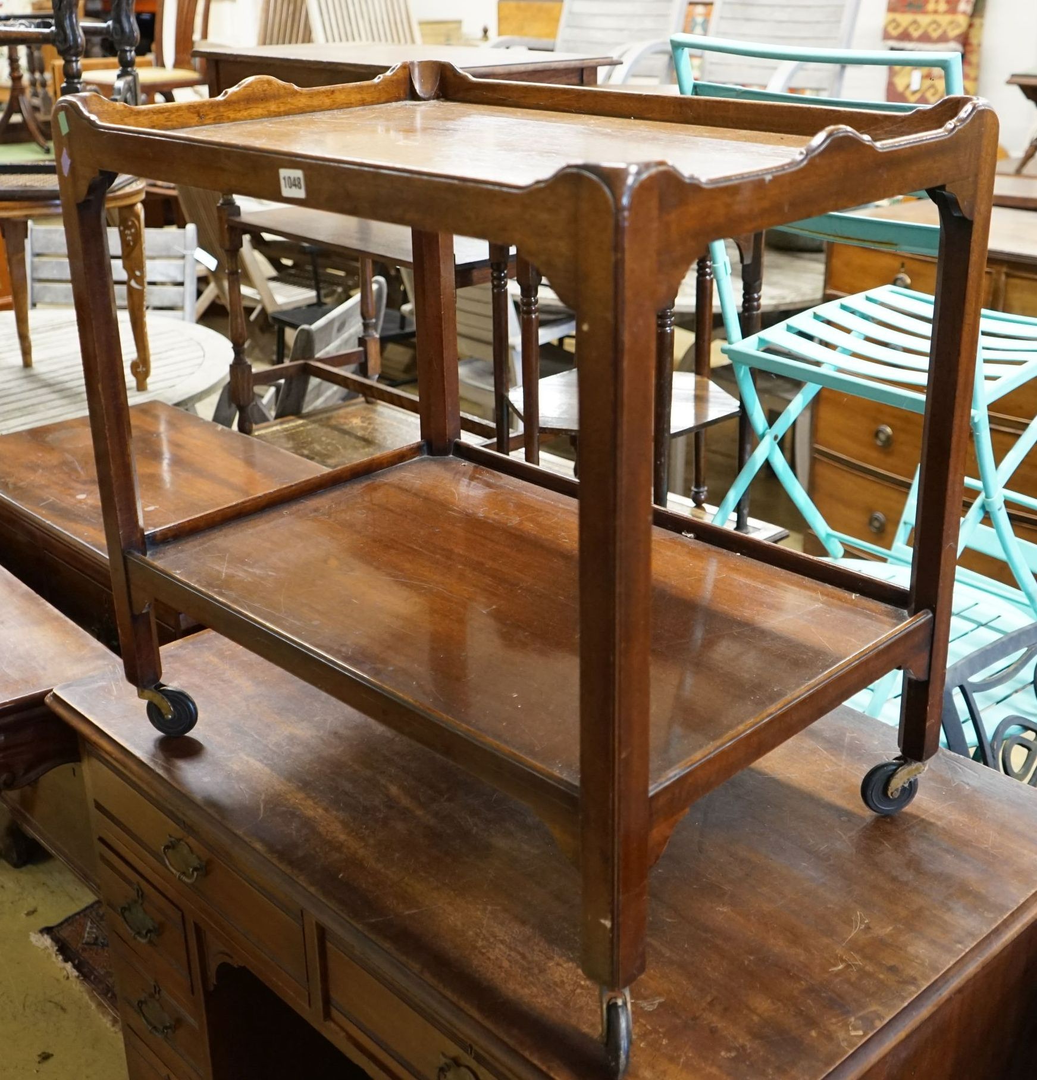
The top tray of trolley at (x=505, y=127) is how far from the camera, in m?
1.86 m

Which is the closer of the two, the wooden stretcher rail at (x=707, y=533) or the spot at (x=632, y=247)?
the spot at (x=632, y=247)

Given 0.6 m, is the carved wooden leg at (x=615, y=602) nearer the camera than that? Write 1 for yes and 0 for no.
0

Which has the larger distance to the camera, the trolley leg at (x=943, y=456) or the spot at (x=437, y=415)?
the spot at (x=437, y=415)

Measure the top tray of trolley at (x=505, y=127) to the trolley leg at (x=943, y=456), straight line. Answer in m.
0.53 m

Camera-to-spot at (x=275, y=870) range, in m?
1.88 m

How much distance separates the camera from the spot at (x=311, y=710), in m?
2.14 m

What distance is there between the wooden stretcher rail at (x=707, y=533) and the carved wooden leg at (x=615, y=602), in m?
0.58 m

